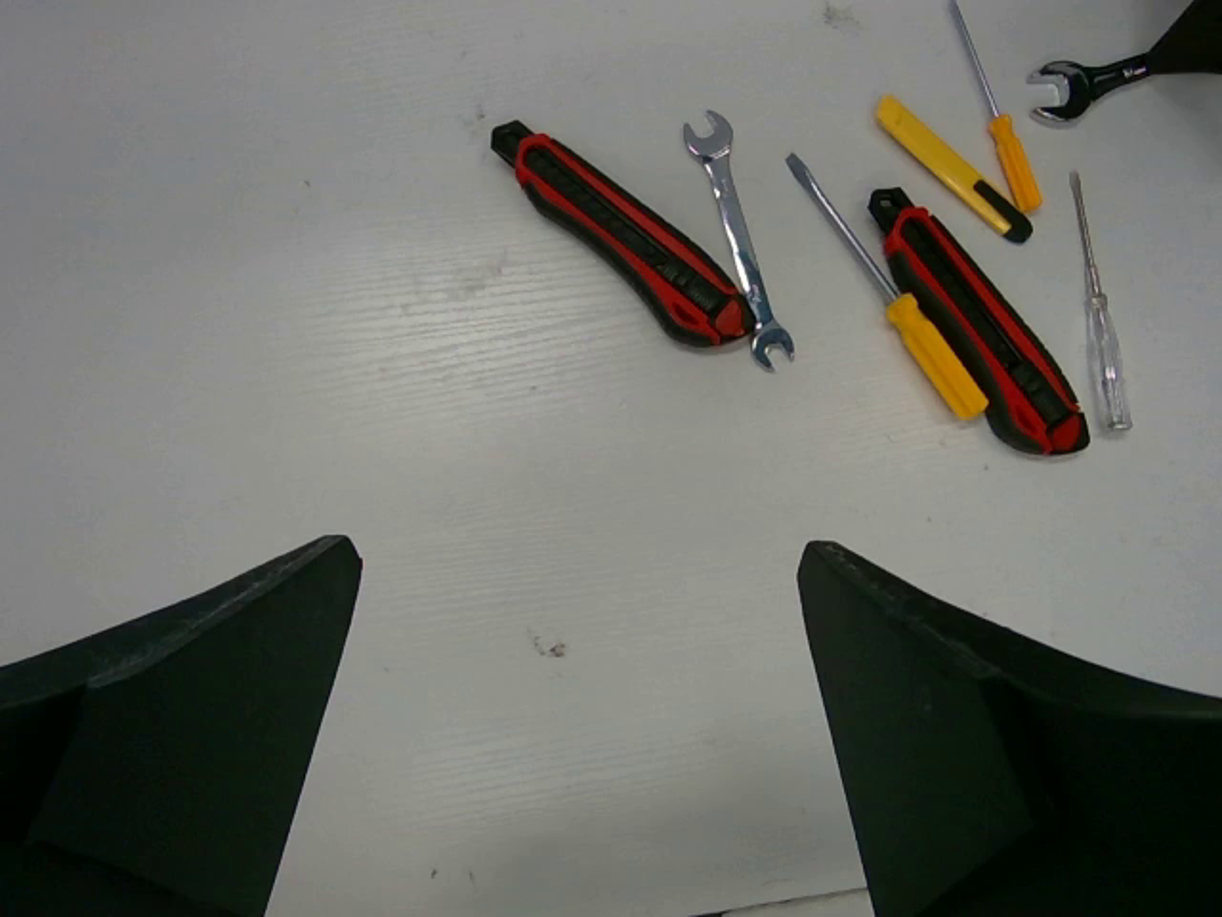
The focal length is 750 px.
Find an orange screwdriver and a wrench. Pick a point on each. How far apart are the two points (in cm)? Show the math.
Orange screwdriver: at (1016, 167), depth: about 37.2 cm
Wrench: at (711, 148), depth: about 37.8 cm
Offset across the image: about 15.4 cm
Depth offset = 37.8 - 37.2 = 0.6 cm
Distance = sqrt(offset across the image^2 + depth offset^2) = sqrt(15.4^2 + 0.6^2) = 15.4 cm
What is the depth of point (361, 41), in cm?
38.4
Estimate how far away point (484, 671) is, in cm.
36.5
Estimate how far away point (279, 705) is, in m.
0.116
